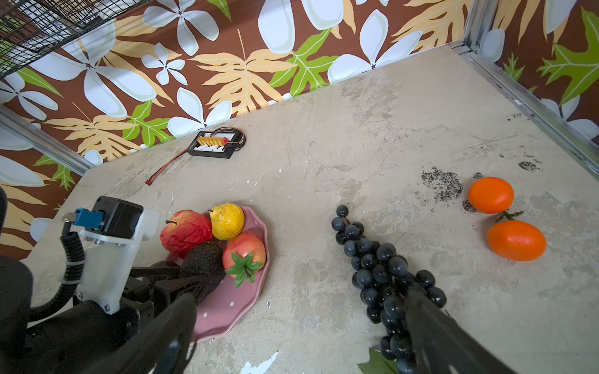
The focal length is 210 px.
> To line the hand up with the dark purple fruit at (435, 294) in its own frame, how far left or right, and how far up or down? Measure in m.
Right: 0.130 m, down: 0.087 m
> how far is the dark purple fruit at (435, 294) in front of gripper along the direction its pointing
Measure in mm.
Roughly 75 mm
